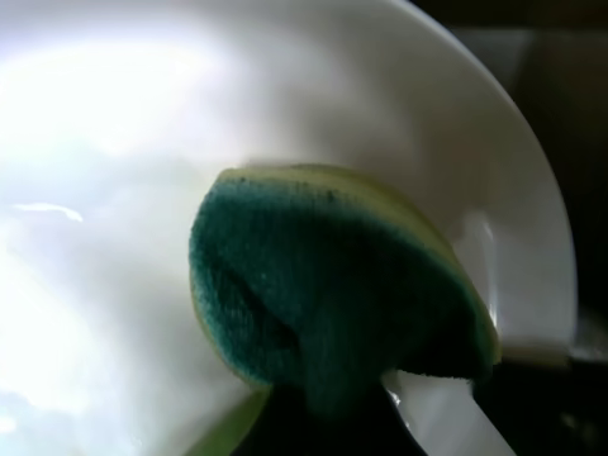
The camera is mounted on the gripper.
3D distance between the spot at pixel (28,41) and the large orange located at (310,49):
large orange not visible
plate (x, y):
(76,190)
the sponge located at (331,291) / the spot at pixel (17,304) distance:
6.5 cm
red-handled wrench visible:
nope
